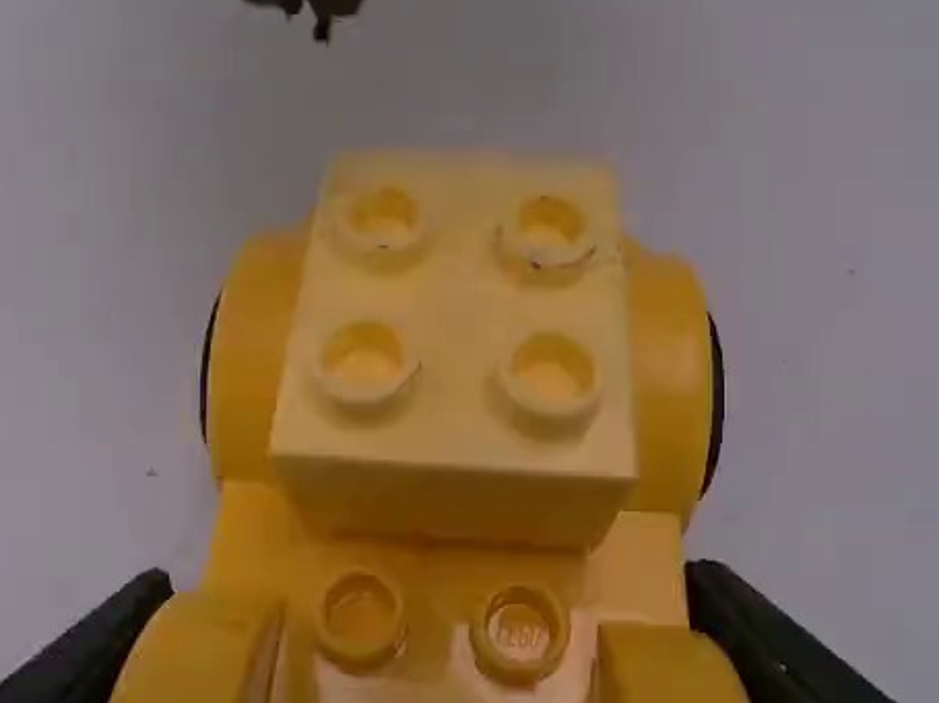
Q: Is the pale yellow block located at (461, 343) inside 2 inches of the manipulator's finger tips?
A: Yes
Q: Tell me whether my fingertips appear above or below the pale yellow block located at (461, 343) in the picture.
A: Below
